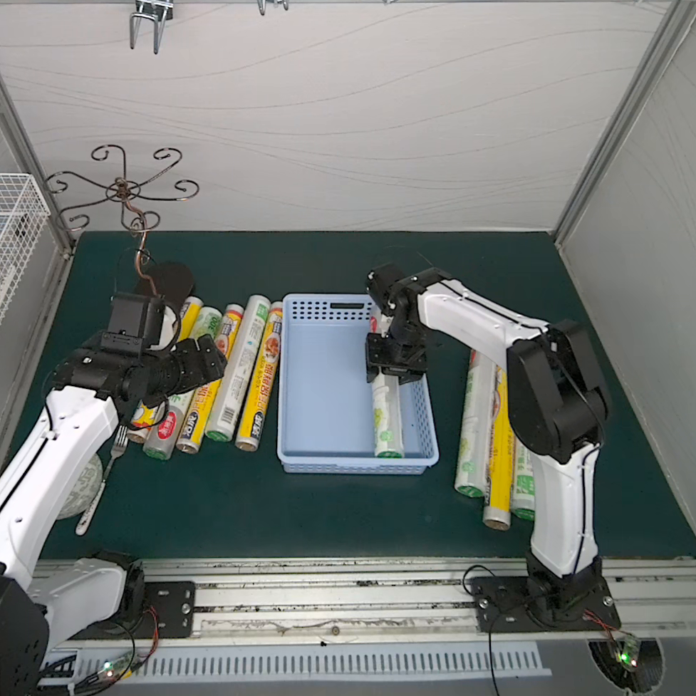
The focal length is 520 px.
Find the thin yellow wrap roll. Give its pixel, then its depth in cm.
(253, 419), 90.2 cm
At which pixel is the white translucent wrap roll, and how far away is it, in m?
(221, 429), 0.888 m
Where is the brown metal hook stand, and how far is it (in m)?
(125, 193), 0.862 m
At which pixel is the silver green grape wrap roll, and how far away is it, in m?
(166, 440), 0.877 m
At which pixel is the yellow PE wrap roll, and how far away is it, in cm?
(204, 403), 92.1 cm
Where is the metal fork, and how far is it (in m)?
(122, 436), 0.910 m
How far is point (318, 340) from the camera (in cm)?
105.0
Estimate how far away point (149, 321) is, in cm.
63.3
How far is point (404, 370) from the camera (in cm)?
87.1
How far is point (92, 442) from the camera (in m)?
0.514
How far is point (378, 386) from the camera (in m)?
0.907
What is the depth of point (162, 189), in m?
0.870
